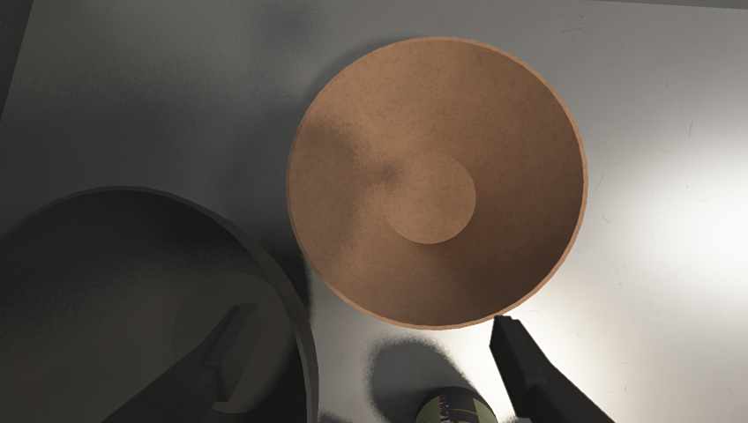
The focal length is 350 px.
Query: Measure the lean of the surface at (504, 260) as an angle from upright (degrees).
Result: 29
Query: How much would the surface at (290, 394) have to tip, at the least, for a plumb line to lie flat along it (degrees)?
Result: 32
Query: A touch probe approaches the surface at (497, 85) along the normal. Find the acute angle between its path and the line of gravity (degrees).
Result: 63
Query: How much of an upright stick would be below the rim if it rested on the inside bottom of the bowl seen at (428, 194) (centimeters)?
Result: 8.8
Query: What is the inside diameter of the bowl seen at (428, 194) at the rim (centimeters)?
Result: 18.1
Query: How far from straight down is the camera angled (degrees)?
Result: 11
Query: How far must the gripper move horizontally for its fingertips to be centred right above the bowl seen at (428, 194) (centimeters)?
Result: 7.0
